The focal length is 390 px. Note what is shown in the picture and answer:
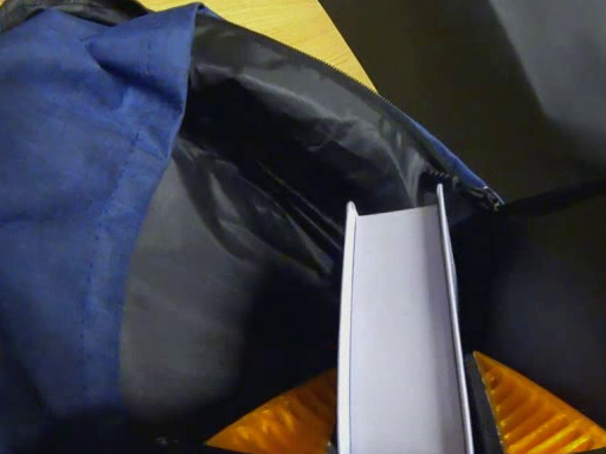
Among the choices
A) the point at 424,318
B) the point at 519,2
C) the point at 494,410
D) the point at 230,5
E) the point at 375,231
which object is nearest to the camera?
the point at 494,410

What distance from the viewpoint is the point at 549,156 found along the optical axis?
38.3 centimetres

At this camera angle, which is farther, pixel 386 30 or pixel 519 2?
pixel 386 30

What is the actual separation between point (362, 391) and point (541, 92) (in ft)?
1.381

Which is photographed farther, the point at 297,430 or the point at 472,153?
the point at 472,153

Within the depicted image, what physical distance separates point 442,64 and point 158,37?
1.195 ft

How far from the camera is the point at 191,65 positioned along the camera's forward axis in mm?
127

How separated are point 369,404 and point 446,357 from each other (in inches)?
1.14

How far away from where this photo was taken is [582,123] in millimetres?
341

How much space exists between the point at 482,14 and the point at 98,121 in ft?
1.306

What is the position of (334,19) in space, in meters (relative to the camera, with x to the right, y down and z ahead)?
(0.020, -0.283, 0.392)

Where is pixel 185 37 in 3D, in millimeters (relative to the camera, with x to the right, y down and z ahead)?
(-51, -79, 123)

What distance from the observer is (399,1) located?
34.6cm

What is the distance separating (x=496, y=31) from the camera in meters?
0.323

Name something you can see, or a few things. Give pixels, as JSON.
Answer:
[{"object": "open schoolbag", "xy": [154, 242]}]

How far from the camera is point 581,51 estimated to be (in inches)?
11.56

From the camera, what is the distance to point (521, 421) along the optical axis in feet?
0.268

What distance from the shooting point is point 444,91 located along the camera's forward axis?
0.399 meters
